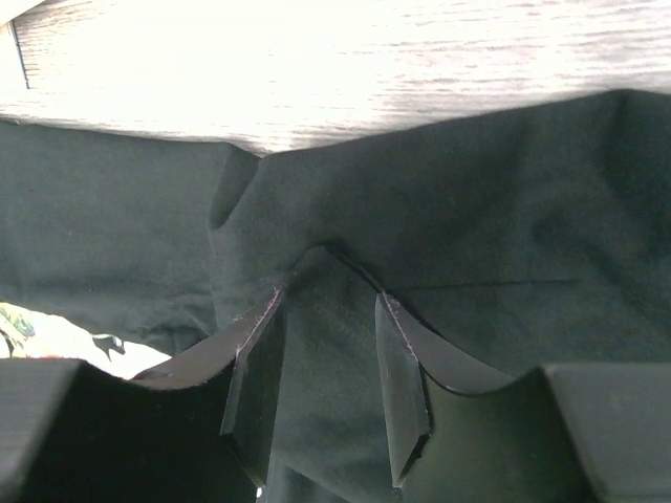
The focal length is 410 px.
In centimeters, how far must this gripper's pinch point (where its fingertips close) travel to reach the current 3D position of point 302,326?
2.4

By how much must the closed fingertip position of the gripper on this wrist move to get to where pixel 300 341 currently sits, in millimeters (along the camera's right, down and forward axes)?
(-12, 19, 19)

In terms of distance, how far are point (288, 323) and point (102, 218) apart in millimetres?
122

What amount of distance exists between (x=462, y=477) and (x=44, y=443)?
1.98 inches

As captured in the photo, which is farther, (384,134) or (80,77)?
(80,77)

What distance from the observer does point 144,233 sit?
204mm

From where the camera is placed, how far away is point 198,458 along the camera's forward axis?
62 mm

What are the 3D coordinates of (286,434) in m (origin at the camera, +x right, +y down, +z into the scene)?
(-0.022, 0.081, 0.180)

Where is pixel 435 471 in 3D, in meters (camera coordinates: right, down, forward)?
(0.016, 0.037, 0.068)

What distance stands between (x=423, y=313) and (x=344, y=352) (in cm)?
3.7

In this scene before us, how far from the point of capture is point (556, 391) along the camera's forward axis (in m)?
0.034

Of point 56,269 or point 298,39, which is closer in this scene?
point 298,39

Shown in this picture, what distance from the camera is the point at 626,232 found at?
0.120 metres

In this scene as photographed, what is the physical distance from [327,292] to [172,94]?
0.364 feet

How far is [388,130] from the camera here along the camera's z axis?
0.474 ft

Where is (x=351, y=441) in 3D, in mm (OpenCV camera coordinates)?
(6, 81, 174)

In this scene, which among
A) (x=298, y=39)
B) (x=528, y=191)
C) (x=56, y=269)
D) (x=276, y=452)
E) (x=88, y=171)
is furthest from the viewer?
(x=56, y=269)

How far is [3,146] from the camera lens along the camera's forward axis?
22.9 centimetres

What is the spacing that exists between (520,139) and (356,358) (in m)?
0.100

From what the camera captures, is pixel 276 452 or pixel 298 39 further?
pixel 276 452

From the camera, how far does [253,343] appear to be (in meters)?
0.094

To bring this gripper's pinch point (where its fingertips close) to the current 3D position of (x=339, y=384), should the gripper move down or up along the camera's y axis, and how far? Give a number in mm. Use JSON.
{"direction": "down", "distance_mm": 37}

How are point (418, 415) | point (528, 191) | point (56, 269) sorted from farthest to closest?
point (56, 269), point (528, 191), point (418, 415)

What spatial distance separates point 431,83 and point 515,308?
3.16 inches

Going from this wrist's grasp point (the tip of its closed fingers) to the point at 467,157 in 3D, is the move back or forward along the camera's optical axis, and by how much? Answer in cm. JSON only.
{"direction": "back", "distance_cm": 2.1}

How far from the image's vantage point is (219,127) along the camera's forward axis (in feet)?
0.569

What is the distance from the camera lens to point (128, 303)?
215 millimetres
